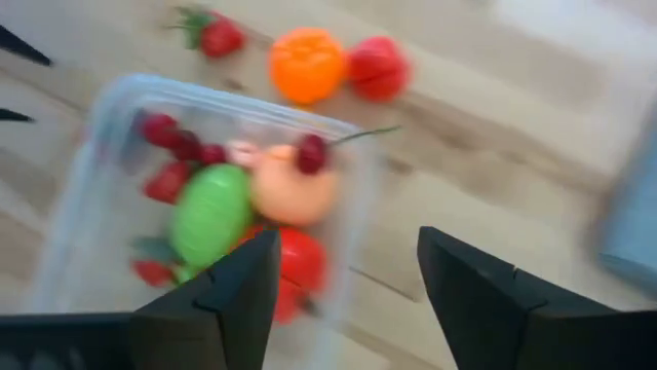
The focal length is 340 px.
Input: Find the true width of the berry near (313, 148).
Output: About 1.8 centimeters.
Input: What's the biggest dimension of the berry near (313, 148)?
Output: About 2.6 centimeters.
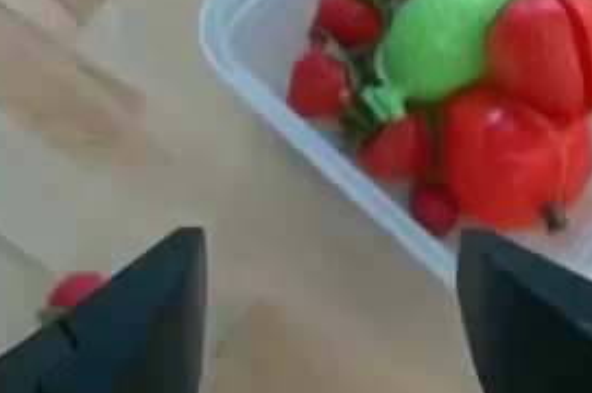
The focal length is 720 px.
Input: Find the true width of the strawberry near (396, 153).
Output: About 2.7 centimeters.
